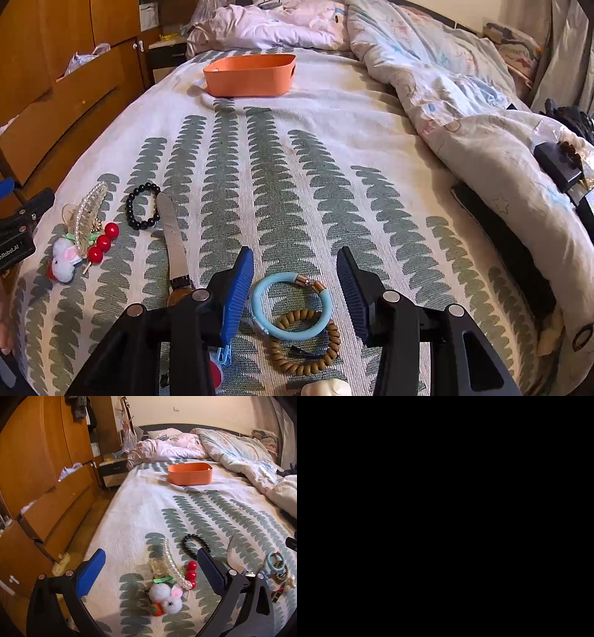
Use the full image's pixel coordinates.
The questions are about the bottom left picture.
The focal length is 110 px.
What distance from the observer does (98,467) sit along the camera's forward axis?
140.9 cm

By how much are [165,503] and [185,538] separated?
0.516 ft

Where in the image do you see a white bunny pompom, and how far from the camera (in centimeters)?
[169,598], 12.5 centimeters

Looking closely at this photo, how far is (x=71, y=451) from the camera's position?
0.86m

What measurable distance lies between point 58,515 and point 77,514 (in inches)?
10.62

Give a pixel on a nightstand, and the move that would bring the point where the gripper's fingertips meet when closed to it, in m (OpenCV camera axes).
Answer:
[113,472], offset (-0.487, -0.645, 1.301)

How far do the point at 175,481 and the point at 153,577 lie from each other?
394 mm

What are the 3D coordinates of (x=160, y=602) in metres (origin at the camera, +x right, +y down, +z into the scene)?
(0.015, 0.117, 0.124)

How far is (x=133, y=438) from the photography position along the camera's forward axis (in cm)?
111.9

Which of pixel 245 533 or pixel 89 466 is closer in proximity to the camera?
pixel 245 533

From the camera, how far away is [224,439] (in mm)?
812

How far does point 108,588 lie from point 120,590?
24mm

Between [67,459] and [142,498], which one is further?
[67,459]

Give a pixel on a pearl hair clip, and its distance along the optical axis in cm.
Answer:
(172,562), 17.2 cm

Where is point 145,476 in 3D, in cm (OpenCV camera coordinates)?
(-2.1, -21.3, 58.5)

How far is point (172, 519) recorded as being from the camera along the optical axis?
0.31 meters

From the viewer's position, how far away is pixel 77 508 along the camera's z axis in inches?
34.34

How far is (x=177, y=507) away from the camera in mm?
351

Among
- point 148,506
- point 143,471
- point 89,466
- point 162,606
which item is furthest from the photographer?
point 89,466

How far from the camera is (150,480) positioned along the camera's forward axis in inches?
20.88

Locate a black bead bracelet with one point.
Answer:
(196, 544)
